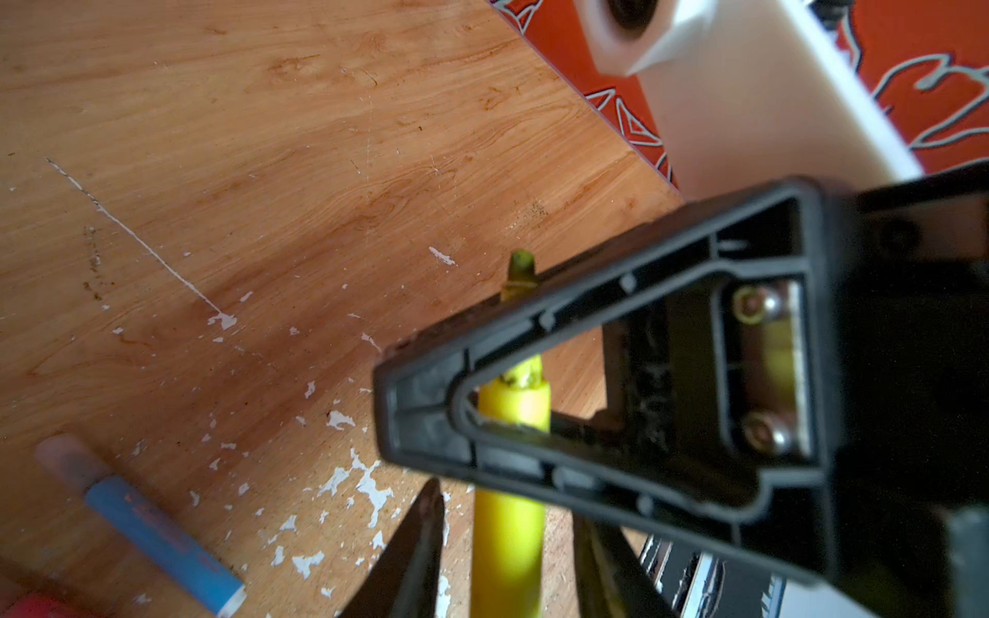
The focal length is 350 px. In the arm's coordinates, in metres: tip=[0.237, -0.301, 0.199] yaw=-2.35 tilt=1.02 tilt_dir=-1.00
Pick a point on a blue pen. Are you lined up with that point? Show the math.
Blue pen: at (146, 516)
Going straight down, the gripper lands at: (499, 497)
Offset right in the image: about -0.144 m
Offset up in the image: about -0.004 m
Image right, in the arm's axes = (cos(yaw), sin(yaw)) = (cos(-2.35), sin(-2.35)) = (-0.703, -0.711)
Image up, in the arm's axes = (-sin(yaw), cos(yaw)) = (0.711, -0.703)
Move = offset right * image right + offset up * image up = -0.144 * (-0.703, -0.711) + (-0.004) * (0.711, -0.703) = (0.098, 0.105) m
Goal = tip + move = (0.237, -0.301) + (0.098, 0.105) = (0.335, -0.196) m
Distance to move = sqrt(0.098^2 + 0.105^2) = 0.144 m
Lined up (within 0.02 m)? 0.144 >= 0.02, so no
